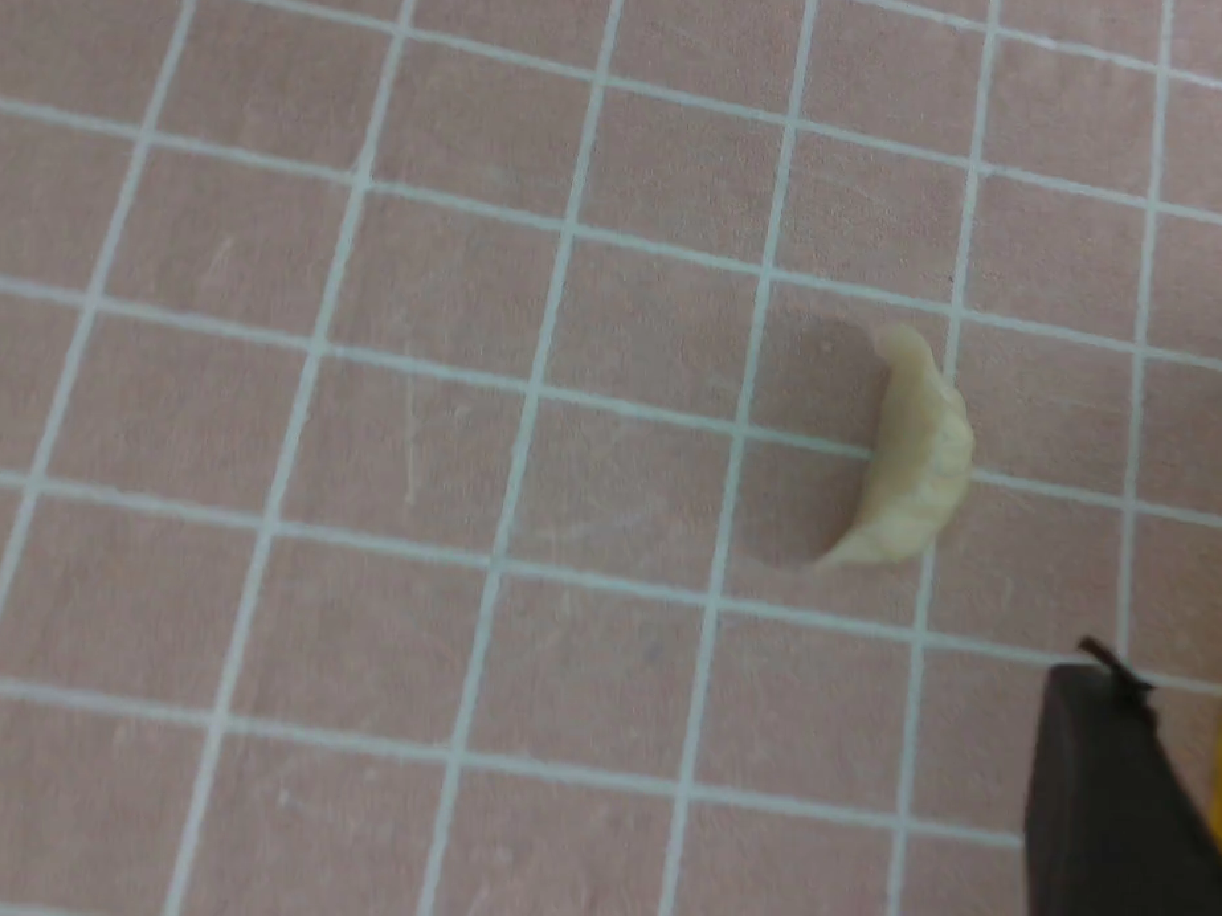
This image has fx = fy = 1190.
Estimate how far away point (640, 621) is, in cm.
26.8
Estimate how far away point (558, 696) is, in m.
0.261
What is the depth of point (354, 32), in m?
0.291
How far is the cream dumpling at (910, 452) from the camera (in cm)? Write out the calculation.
Actual size ≈ 5.2 cm
Opposite edges: (885, 561), (933, 356)
Apparent size = √((933 − 885)² + (561 − 356)²) = 211 px
Distance from the camera = focal length × actual size / apparent size = 1190 × 5.2 / 211 = 29.3 cm
